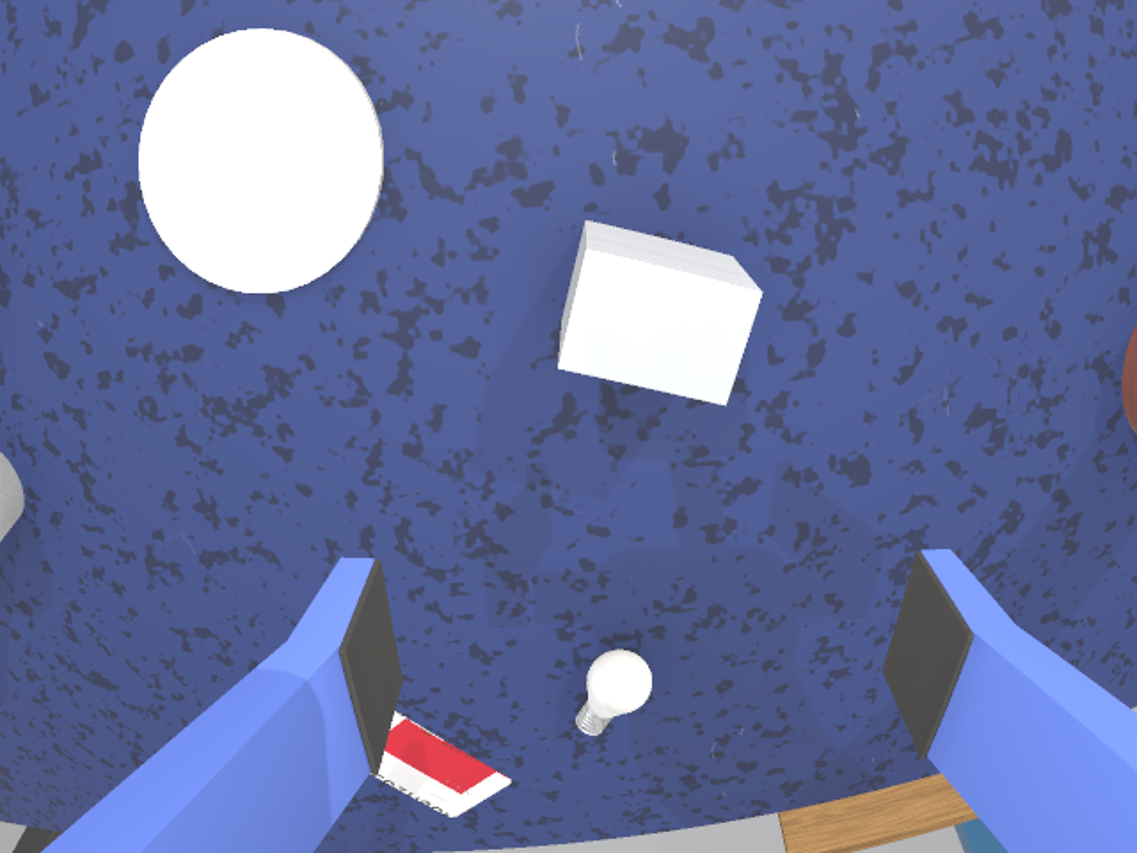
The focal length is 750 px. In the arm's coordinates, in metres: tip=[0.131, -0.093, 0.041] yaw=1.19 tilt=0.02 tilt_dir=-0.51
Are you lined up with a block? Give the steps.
Block: pixel (656, 313)
Where the gripper would land: (618, 343)
Error right in the picture ≈ 0.010 m
Error up in the picture ≈ 0.009 m
Picture right, in the arm's axes = (cos(yaw), sin(yaw)) = (cos(1.19), sin(1.19)) = (0.372, 0.928)
Picture up, in the arm's axes = (-sin(yaw), cos(yaw)) = (-0.928, 0.372)
Move = error right × picture right + error up × picture up = 0.010 × (0.372, 0.928) + 0.009 × (-0.928, 0.372) = (-0.005, 0.013) m
Goal = tip + move = (0.131, -0.093) + (-0.005, 0.013) = (0.126, -0.080) m
Length of the move = √((-0.005)² + 0.013²) = 0.014 m
Lined up (within 0.02 m)? 0.014 < 0.02, so yes
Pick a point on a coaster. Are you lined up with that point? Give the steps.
Coaster: pixel (262, 160)
Where the gripper would land: (618, 343)
Error right in the picture ≈ -0.118 m
Error up in the picture ≈ 0.054 m
Picture right, in the arm's axes = (cos(yaw), sin(yaw)) = (cos(1.19), sin(1.19)) = (0.372, 0.928)
Picture up, in the arm's axes = (-sin(yaw), cos(yaw)) = (-0.928, 0.372)
Move = error right × picture right + error up × picture up = -0.118 × (0.372, 0.928) + 0.054 × (-0.928, 0.372) = (-0.094, -0.089) m
Goal = tip + move = (0.131, -0.093) + (-0.094, -0.089) = (0.037, -0.182) m
Length of the move = √((-0.094)² + (-0.089)²) = 0.129 m
Lined up (within 0.02 m)? 0.129 ≥ 0.02, so no
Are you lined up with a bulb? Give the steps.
Bulb: pixel (613, 690)
Where the gripper would land: (618, 343)
Error right in the picture ≈ 0.003 m
Error up in the picture ≈ -0.156 m
Picture right, in the arm's axes = (cos(yaw), sin(yaw)) = (cos(1.19), sin(1.19)) = (0.372, 0.928)
Picture up, in the arm's axes = (-sin(yaw), cos(yaw)) = (-0.928, 0.372)
Move = error right × picture right + error up × picture up = 0.003 × (0.372, 0.928) + (-0.156) × (-0.928, 0.372) = (0.146, -0.055) m
Goal = tip + move = (0.131, -0.093) + (0.146, -0.055) = (0.277, -0.148) m
Length of the move = √(0.146² + (-0.055)²) = 0.156 m
Lined up (within 0.02 m)? 0.156 ≥ 0.02, so no
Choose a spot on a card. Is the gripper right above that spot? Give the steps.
Card: pixel (436, 770)
Where the gripper would land: (618, 343)
Error right in the picture ≈ -0.086 m
Error up in the picture ≈ -0.247 m
Picture right, in the arm's axes = (cos(yaw), sin(yaw)) = (cos(1.19), sin(1.19)) = (0.372, 0.928)
Picture up, in the arm's axes = (-sin(yaw), cos(yaw)) = (-0.928, 0.372)
Move = error right × picture right + error up × picture up = -0.086 × (0.372, 0.928) + (-0.247) × (-0.928, 0.372) = (0.197, -0.172) m
Goal = tip + move = (0.131, -0.093) + (0.197, -0.172) = (0.328, -0.265) m
Length of the move = √(0.197² + (-0.172)²) = 0.262 m
Lined up (within 0.02 m)? 0.262 ≥ 0.02, so no
